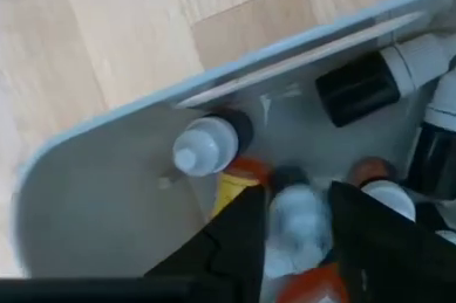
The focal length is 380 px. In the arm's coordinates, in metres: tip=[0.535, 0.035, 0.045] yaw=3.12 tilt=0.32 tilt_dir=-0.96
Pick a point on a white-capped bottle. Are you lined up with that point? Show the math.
White-capped bottle: pixel (294, 212)
Spot straight below the gripper: (294, 193)
Error right in the picture ≈ 0.001 m
Error up in the picture ≈ -0.002 m
Picture right, in the arm's axes = (cos(yaw), sin(yaw)) = (cos(3.12), sin(3.12)) = (-1.000, 0.022)
Picture up, in the arm's axes = (-sin(yaw), cos(yaw)) = (-0.022, -1.000)
Move = error right × picture right + error up × picture up = 0.001 × (-1.000, 0.022) + (-0.002) × (-0.022, -1.000) = (-0.001, 0.002) m
Goal = tip + move = (0.535, 0.035) + (-0.001, 0.002) = (0.534, 0.037) m
Distance to move = √((-0.001)² + 0.002²) = 0.002 m
Lined up (within 0.02 m)? 0.002 < 0.02, so yes
